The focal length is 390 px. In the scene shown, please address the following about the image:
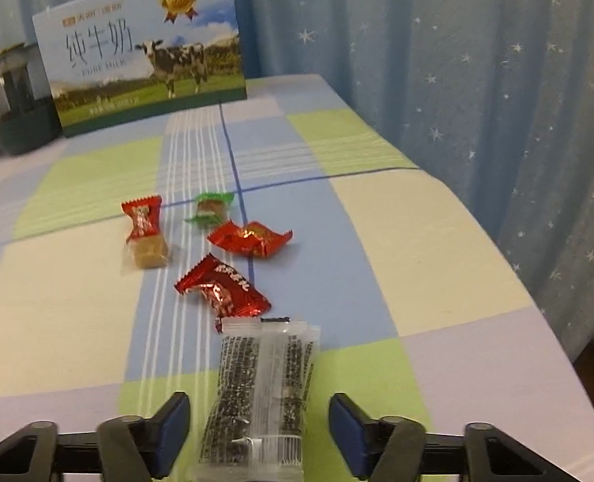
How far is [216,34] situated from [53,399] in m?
0.481

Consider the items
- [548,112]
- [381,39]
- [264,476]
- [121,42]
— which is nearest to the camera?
[264,476]

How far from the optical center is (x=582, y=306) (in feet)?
2.792

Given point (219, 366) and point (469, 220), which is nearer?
point (219, 366)

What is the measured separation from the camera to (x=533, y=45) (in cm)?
62.8

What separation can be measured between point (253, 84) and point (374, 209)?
0.407 meters

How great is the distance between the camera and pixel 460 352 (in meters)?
0.195

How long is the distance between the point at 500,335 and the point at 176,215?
9.78 inches

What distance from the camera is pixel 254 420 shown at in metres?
0.147

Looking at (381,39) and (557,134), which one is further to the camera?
(557,134)

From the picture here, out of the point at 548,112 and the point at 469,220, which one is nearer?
the point at 469,220

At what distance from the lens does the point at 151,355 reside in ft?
0.659

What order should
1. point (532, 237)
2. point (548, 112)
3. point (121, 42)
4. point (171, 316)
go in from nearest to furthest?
point (171, 316) < point (121, 42) < point (548, 112) < point (532, 237)

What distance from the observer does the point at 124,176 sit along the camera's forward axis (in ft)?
1.234

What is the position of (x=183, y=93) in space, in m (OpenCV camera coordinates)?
(-0.153, -0.211, 0.521)

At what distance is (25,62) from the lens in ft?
1.455

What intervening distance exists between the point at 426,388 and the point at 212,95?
0.483 m

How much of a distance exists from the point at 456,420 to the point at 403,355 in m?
0.045

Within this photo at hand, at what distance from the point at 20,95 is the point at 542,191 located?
1.062 meters

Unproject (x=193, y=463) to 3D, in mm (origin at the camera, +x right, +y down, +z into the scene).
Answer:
(-44, 96, 150)

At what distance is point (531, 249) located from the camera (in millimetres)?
923

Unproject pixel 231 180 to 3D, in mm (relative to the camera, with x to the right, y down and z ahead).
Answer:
(-56, -54, 348)

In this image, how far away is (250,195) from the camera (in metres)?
0.326
